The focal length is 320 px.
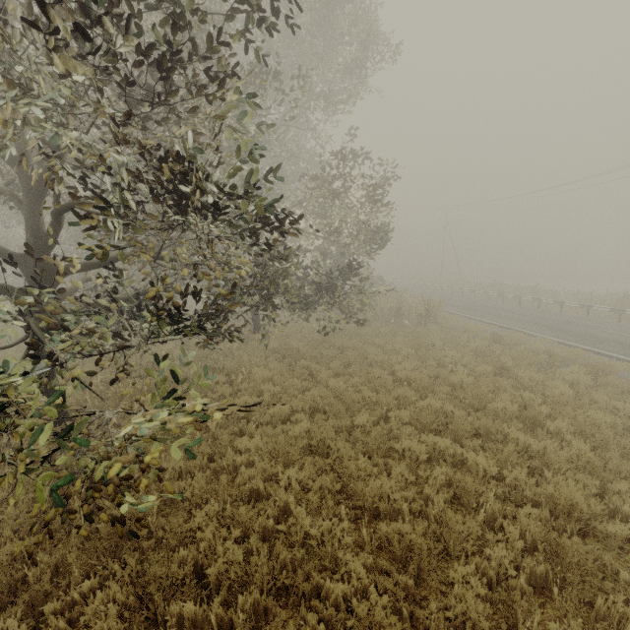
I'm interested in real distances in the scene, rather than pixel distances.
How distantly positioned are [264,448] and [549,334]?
642 inches

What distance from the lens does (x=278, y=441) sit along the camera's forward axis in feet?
20.3

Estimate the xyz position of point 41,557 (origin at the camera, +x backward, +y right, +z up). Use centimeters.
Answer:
(-425, -369, -327)

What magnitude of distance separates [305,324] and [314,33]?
13.5 metres

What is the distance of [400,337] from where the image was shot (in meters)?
15.4

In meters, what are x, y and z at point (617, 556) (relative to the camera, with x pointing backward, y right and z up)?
(-4.45, 4.27, -3.41)

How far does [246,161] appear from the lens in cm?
375

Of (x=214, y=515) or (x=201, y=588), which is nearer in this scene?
(x=201, y=588)

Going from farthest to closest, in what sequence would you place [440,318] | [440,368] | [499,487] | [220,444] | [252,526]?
[440,318], [440,368], [220,444], [499,487], [252,526]

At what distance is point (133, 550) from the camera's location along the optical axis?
4383 mm

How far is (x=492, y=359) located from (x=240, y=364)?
9.09 meters

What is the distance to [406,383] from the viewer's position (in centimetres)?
977

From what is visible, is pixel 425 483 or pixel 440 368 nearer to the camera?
pixel 425 483

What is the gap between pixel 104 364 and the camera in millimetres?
4406

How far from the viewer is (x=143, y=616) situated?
3.36m

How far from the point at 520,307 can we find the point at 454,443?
22797 millimetres

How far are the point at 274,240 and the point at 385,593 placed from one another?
5.07m

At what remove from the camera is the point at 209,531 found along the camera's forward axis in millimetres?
4059

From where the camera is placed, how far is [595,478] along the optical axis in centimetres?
554

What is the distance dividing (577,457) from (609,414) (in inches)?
107

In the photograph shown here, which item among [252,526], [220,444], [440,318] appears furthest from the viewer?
[440,318]

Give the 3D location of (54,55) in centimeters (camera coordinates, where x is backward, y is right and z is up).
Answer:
(-216, -178, 178)

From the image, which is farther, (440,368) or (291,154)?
(291,154)
